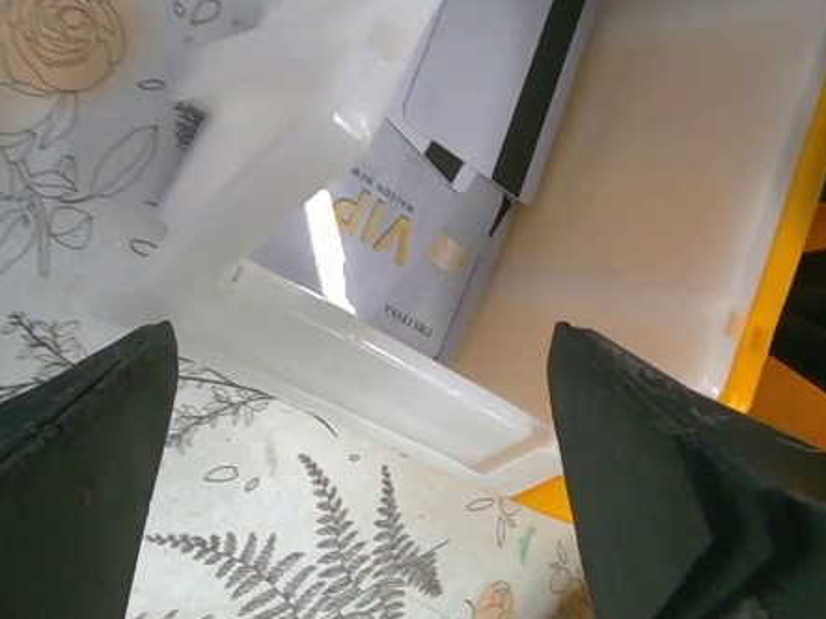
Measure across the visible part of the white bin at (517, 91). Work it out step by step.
True size ≈ 13.0 cm
Edge pixels: (268, 5), (788, 186)
Apparent size = sqrt((788 - 268)^2 + (186 - 5)^2) = 551 px
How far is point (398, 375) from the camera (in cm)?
17.2
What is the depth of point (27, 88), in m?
0.166
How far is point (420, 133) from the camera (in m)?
0.214
